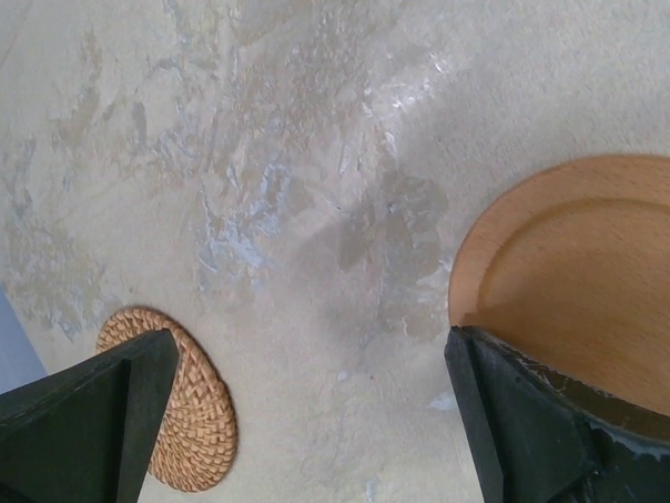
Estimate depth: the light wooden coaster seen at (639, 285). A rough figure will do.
The estimated depth of the light wooden coaster seen at (639, 285) from the camera is 5 in.
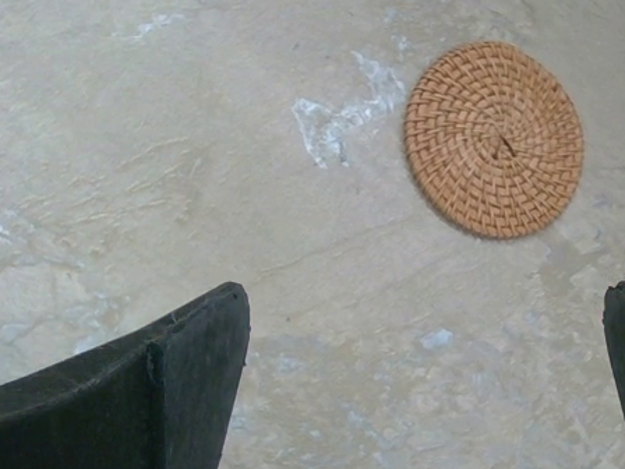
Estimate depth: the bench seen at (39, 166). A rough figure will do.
The estimated depth of the bench seen at (39, 166) from the camera is 10 in.
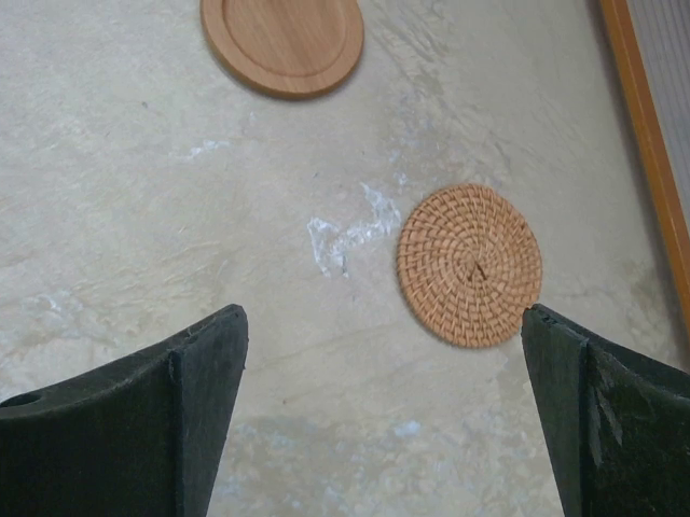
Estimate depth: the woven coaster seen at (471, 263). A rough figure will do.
The estimated depth of the woven coaster seen at (471, 263) from the camera is 11 in.
